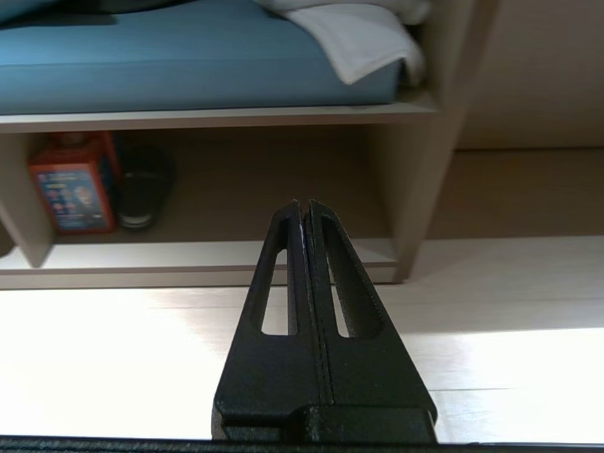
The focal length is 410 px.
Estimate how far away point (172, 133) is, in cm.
123.8
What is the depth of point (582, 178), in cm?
116.8
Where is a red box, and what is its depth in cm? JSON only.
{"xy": [72, 170], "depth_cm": 84.4}
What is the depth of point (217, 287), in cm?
93.0
